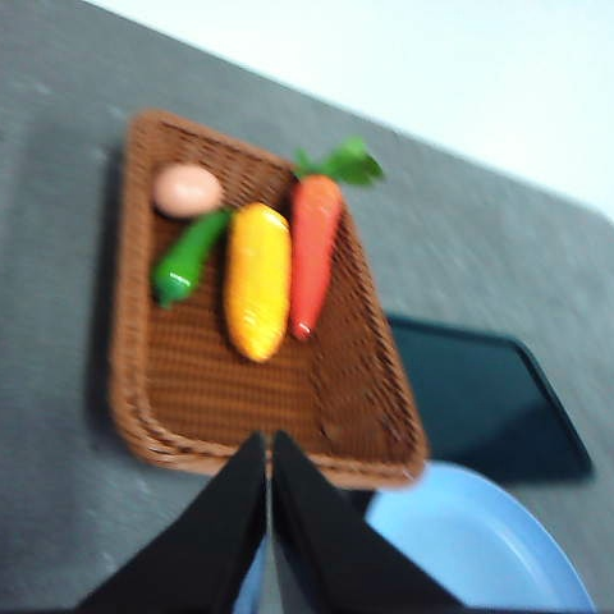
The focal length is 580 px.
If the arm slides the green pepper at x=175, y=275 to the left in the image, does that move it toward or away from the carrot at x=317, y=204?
Away from.
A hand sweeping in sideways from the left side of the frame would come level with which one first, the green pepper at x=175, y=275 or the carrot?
The green pepper.
